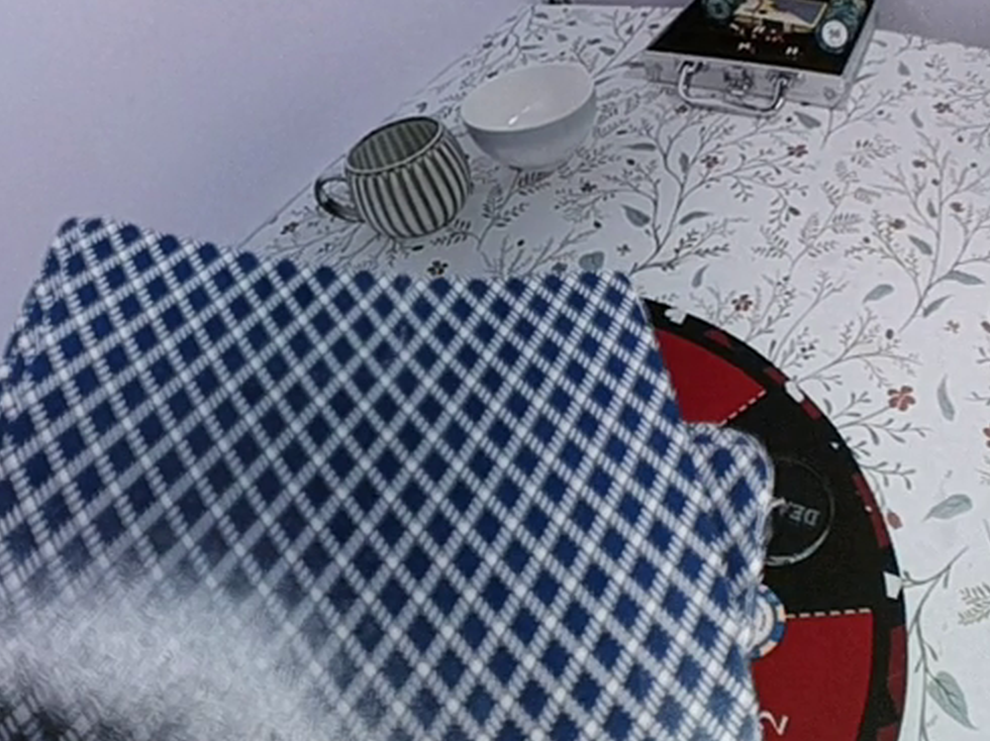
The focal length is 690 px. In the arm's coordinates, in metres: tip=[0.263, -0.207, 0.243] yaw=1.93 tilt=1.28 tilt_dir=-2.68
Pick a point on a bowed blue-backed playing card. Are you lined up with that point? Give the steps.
Bowed blue-backed playing card: at (312, 542)
Spot straight below the gripper: (400, 674)
Offset right in the picture ~ 0.011 m (measured in the arm's xy plane; from this camera angle, the point appears left of the landing spot)
Offset up in the picture ~ -0.006 m (measured in the arm's xy plane; from this camera angle, the point appears above the landing spot)
Picture right, in the arm's axes = (cos(yaw), sin(yaw)) = (cos(1.93), sin(1.93)) = (-0.352, 0.936)
Picture up, in the arm's axes = (-sin(yaw), cos(yaw)) = (-0.936, -0.352)
Move = offset right * picture right + offset up * picture up = 0.011 * (-0.352, 0.936) + (-0.006) * (-0.936, -0.352) = (0.002, 0.012) m
Target = tip + move = (0.263, -0.207) + (0.002, 0.012) = (0.265, -0.195) m
Length of the move = sqrt(0.002**2 + 0.012**2) = 0.012 m
Lined up (within 0.02 m)? 0.012 < 0.02, so yes
